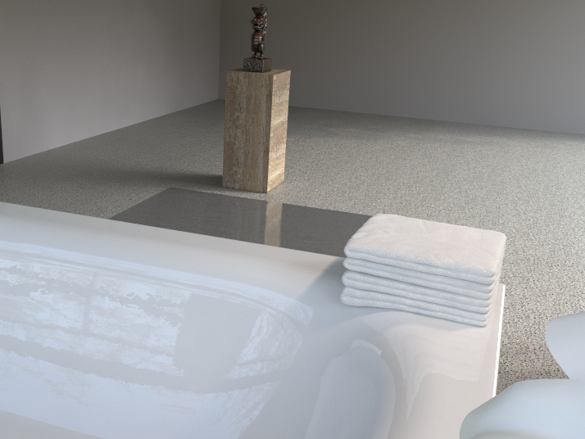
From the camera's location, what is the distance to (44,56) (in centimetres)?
493

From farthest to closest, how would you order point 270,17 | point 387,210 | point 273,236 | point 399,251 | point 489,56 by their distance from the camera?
point 270,17 > point 489,56 > point 387,210 > point 273,236 > point 399,251

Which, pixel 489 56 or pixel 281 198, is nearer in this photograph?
pixel 281 198

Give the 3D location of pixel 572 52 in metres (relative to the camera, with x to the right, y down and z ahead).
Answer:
(2.57, -1.53, 6.90)

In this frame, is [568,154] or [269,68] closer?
[269,68]

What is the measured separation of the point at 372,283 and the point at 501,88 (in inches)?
238

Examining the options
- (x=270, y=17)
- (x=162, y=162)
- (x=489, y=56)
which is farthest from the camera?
(x=270, y=17)

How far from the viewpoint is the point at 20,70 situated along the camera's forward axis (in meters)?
4.70

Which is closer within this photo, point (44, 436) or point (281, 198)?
point (44, 436)

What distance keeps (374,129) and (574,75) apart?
6.43ft

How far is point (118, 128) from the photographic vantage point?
6025 millimetres

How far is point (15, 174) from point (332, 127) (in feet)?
10.2

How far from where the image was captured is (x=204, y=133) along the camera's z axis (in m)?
6.06

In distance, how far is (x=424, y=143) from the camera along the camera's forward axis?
615 centimetres

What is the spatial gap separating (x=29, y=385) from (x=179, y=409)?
16.7 inches

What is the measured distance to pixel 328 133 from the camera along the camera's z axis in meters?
6.38

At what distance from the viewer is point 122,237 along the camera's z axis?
191 centimetres

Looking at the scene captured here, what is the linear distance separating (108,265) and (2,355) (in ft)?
1.28

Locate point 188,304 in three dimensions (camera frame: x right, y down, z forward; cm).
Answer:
(-26, 21, 179)

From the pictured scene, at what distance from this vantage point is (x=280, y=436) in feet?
5.35

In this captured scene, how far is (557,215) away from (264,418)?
3.06 metres

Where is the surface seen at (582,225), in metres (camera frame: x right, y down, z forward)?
(1.59, 0.04, 4.10)

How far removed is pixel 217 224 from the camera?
370 cm
